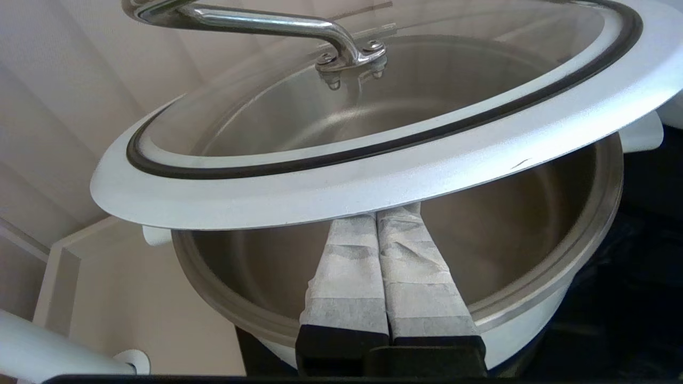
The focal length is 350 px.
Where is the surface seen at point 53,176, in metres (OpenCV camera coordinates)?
(-0.340, -0.024, 0.409)

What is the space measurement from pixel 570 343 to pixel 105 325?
0.434m

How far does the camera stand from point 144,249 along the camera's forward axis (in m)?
0.417

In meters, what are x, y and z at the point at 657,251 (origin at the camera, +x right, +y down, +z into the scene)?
(0.278, 0.048, 0.305)

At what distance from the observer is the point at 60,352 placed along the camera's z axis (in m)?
0.254

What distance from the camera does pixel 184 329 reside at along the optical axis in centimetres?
33.5

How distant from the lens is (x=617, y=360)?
0.840ft

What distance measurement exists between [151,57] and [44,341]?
11.62 inches

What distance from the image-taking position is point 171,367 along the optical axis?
311mm

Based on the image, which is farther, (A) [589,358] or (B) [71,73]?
(B) [71,73]

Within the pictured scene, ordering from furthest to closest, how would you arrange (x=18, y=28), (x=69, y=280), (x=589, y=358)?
(x=69, y=280) → (x=18, y=28) → (x=589, y=358)

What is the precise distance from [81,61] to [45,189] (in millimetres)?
163

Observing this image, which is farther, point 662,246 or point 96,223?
point 96,223

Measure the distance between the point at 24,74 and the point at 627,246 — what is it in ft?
1.977

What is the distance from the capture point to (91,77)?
1.227 ft

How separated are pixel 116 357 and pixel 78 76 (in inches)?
11.48

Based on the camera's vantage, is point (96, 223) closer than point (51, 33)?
No

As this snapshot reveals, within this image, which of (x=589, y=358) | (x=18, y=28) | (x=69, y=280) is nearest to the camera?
(x=589, y=358)

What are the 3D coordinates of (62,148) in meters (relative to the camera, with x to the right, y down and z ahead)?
(-0.320, -0.056, 0.397)

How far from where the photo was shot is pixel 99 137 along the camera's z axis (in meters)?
0.407

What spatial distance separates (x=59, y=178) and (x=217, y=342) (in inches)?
11.32

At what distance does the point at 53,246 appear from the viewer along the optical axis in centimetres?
42.6

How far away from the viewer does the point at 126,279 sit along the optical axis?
0.395m
